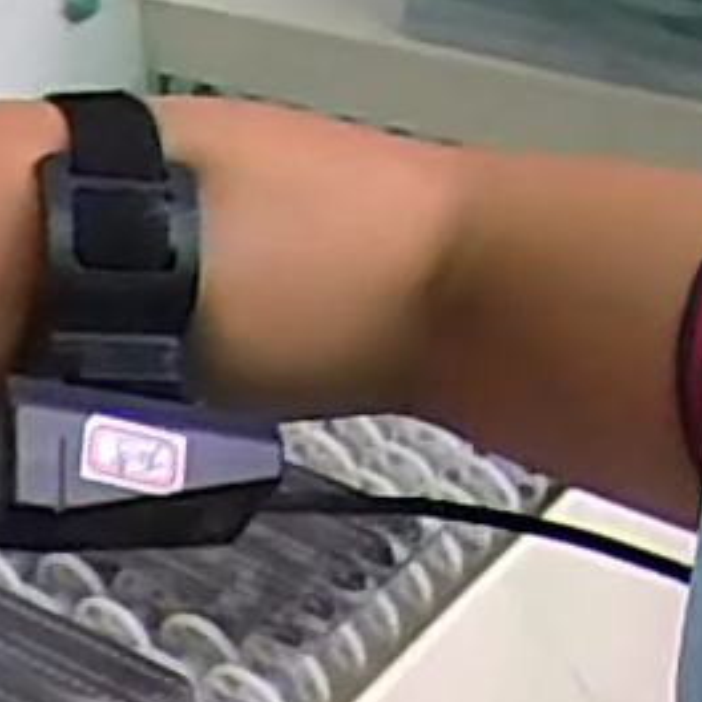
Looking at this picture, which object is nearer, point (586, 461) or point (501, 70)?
point (586, 461)

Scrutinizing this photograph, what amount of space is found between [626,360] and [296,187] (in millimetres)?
89

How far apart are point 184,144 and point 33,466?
85 mm

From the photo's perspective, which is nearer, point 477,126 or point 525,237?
point 525,237

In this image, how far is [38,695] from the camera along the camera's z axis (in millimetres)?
624

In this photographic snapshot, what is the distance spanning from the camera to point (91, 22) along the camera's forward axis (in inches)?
38.17

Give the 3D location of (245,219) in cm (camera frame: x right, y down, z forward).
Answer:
(-2.4, -3.0, 37.6)

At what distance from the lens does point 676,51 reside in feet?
2.64

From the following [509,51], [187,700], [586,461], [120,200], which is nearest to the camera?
[120,200]

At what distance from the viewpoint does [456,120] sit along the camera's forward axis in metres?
0.91

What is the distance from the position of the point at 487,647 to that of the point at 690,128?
297 millimetres

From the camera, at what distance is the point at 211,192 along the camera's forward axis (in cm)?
37.7

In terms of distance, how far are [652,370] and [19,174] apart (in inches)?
6.10

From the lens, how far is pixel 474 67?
2.897ft

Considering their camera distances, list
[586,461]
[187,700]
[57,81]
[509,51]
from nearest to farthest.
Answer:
[586,461], [187,700], [509,51], [57,81]

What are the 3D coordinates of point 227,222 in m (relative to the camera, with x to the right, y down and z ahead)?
(-0.028, -0.029, 0.375)

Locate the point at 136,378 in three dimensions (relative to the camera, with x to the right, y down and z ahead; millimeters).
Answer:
(-48, 6, 372)

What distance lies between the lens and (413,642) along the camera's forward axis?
652 mm

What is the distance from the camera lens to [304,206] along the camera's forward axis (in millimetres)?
380

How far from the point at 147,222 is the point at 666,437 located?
13.4 centimetres

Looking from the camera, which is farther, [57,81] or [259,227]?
[57,81]

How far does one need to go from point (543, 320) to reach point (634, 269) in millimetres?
24

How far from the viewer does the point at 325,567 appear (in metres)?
0.68
